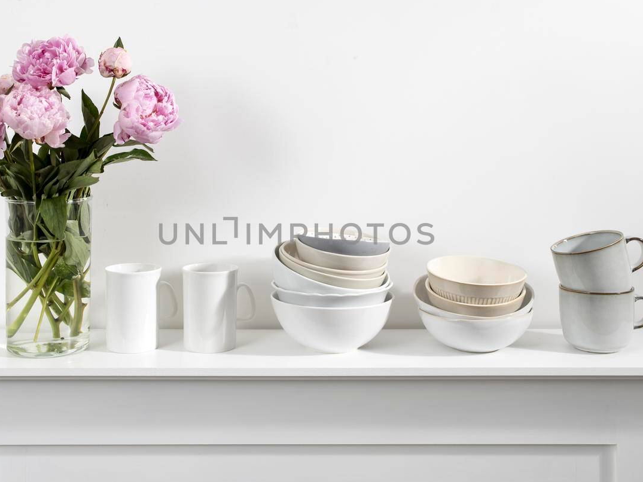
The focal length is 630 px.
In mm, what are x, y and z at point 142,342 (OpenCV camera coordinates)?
(-259, 146, 901)

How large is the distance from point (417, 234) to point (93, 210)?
535 mm

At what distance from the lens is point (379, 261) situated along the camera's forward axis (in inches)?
35.9

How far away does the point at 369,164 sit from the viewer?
3.40 ft

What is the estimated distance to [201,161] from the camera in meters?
1.02

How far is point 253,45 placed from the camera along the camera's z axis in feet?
3.33

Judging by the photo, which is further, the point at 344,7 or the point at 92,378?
the point at 344,7

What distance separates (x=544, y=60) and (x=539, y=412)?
554mm

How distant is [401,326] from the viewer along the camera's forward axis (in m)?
1.06

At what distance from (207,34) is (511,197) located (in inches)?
22.2

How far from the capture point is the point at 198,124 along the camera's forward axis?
1.02 m

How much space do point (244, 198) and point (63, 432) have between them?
441mm

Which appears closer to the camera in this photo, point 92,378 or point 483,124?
point 92,378

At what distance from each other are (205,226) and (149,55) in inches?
11.5

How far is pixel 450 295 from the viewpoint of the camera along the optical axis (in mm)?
915

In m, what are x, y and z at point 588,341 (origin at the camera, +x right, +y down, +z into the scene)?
(0.37, 0.14, 0.90)

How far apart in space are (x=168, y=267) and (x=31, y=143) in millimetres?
297

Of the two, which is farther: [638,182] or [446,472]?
[638,182]

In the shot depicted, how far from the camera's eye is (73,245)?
2.85 ft

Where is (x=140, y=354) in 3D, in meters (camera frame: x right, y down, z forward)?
(-0.26, 0.16, 0.90)

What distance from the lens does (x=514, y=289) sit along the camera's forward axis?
0.90 metres
